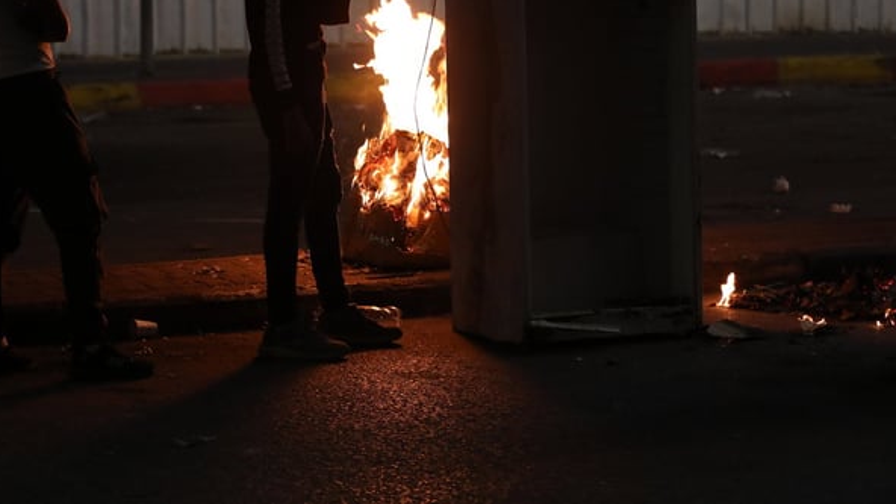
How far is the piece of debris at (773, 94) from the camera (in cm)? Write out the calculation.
Opposite edges: (749, 94), (792, 94)
Physical span ≈ 32.8 cm
Span in pixels = 792 − 749 = 43 px
Focal length ≈ 1990 px
Depth = focal length × physical span ÷ span in pixels = 1990 × 32.8 ÷ 43 = 1518.0 cm
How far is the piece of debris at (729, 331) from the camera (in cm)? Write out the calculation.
Opposite edges: (706, 326), (759, 336)
Physical span ≈ 18.8 cm
Span in pixels = √((759 − 706)² + (336 − 326)²) = 54 px
Depth = focal length × physical span ÷ span in pixels = 1990 × 18.8 ÷ 54 = 692.8 cm
